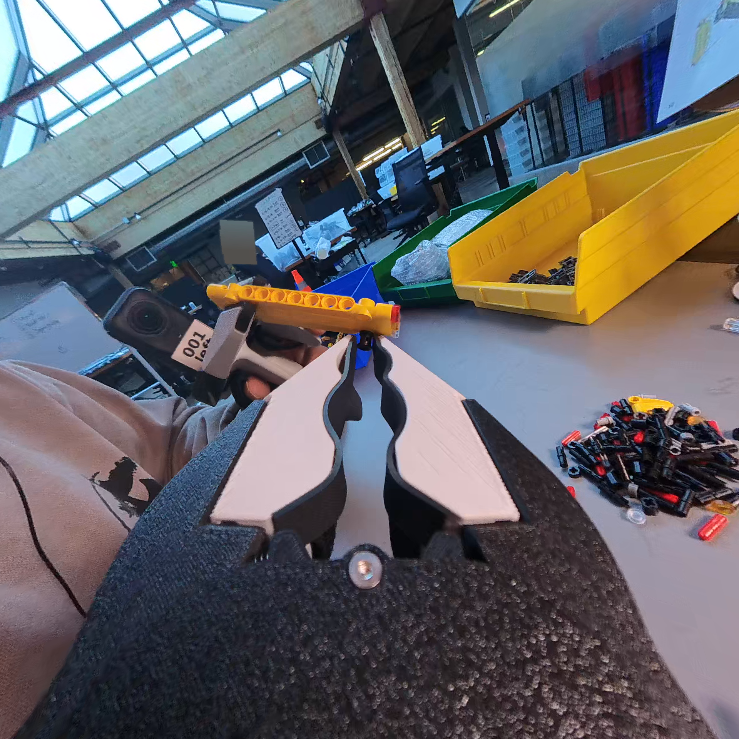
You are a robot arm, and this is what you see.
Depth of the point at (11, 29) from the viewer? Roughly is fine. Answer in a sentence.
The point at (11, 29) lies at roughly 140 in from the camera.
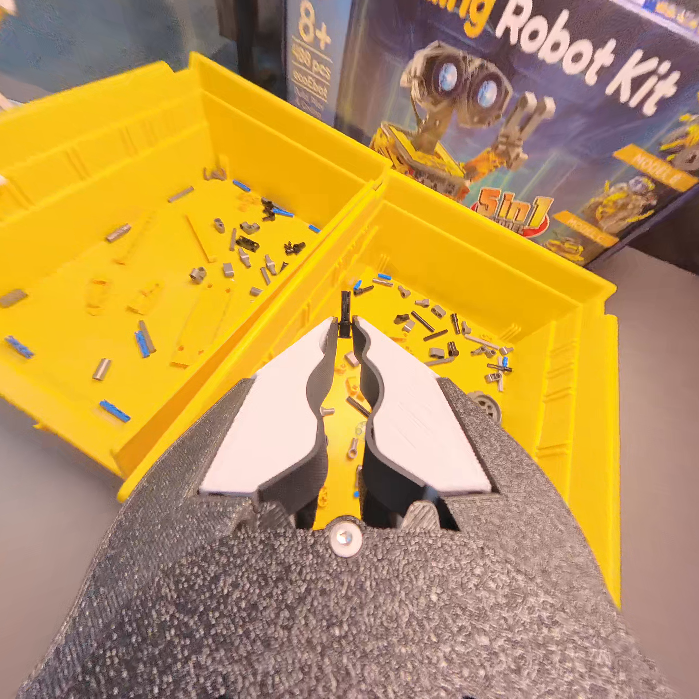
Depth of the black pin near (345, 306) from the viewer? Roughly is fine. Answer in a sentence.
The black pin near (345, 306) lies at roughly 6 in from the camera.
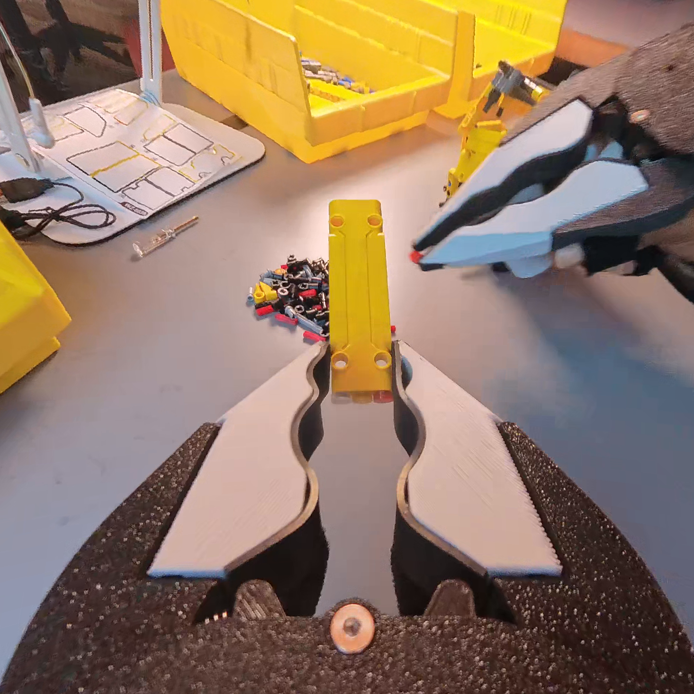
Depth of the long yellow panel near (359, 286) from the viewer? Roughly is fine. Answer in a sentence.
The long yellow panel near (359, 286) lies at roughly 6 in from the camera.
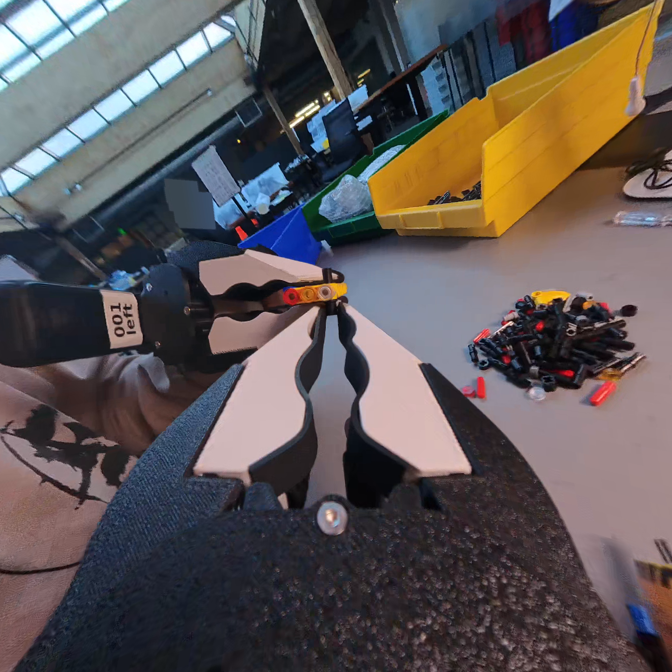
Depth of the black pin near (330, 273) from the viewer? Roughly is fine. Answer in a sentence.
The black pin near (330, 273) lies at roughly 6 in from the camera.
